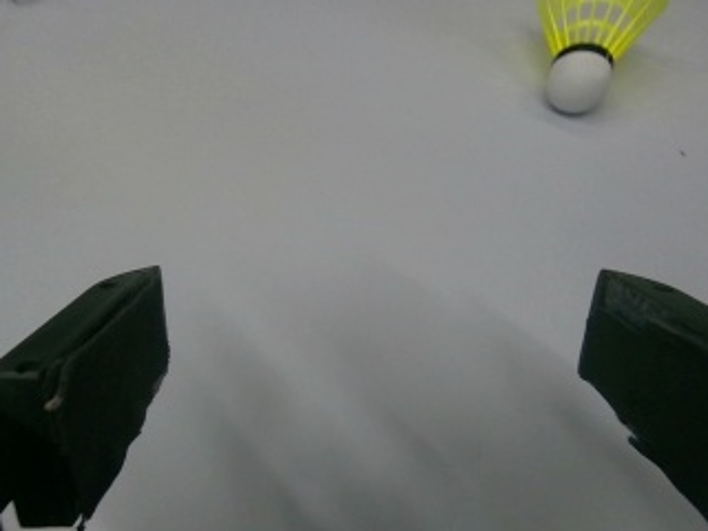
Query: Answer this for the image: the shuttlecock near (x=594, y=45) closer to the camera than the surface at (x=487, y=262)?
Result: No
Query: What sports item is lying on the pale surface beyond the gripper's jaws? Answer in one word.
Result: Shuttlecock
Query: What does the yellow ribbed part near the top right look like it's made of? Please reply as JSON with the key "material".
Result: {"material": "plastic"}
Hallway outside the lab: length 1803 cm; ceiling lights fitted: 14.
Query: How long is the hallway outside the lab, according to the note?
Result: The hallway outside the lab is 1803 cm long.
Query: Between the surface at (x=14, y=49) and the surface at (x=558, y=476), which is at greater depth?
Result: The surface at (x=14, y=49)
Query: Tell me which of the surface at (x=445, y=505) and the surface at (x=368, y=222) is more distant from the lens.
Result: The surface at (x=368, y=222)
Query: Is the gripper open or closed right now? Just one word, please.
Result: Open
